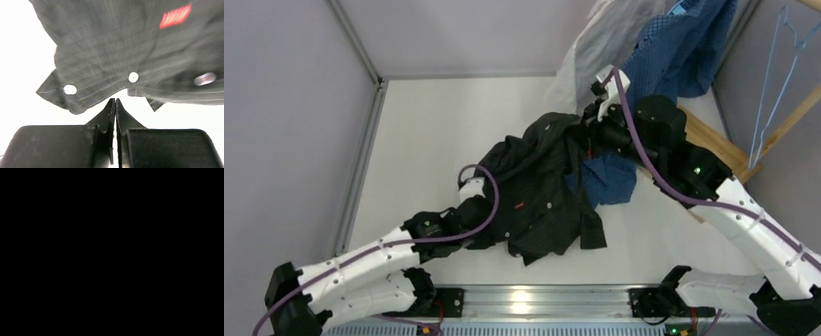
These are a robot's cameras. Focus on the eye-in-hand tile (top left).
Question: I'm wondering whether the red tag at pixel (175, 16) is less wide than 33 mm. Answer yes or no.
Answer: Yes.

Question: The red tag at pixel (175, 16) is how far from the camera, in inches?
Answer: Approx. 6.4 in.

